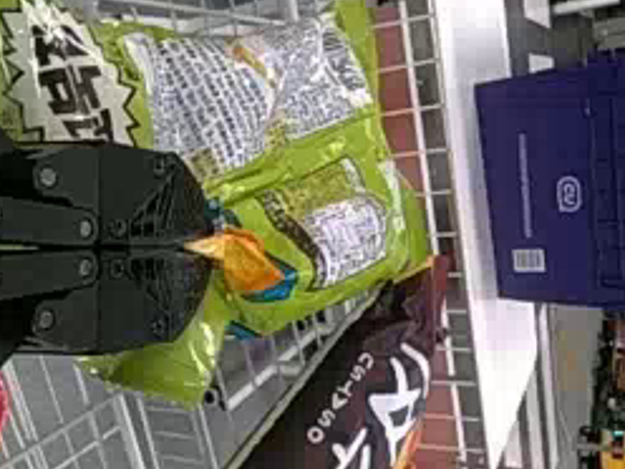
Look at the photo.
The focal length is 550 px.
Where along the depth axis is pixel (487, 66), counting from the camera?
Looking through the camera, pixel (487, 66) is about 1195 mm away.
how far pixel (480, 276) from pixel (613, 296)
Measured point to point, pixel (480, 276) and pixel (613, 296) are 285 mm apart.
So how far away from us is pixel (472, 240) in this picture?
In camera coordinates, pixel (472, 240) has a depth of 1067 mm.
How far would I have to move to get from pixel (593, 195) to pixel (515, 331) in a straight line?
The distance from pixel (593, 195) to pixel (515, 331) is 467 mm.
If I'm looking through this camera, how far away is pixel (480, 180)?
The camera sees pixel (480, 180) at a depth of 1132 mm.
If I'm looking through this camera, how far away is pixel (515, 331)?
The camera is separated from pixel (515, 331) by 1357 mm.
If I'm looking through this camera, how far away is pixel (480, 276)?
Pixel (480, 276) lies at roughly 1103 mm from the camera.
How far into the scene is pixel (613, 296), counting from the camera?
From where the picture was taken, pixel (613, 296) is about 1059 mm away.
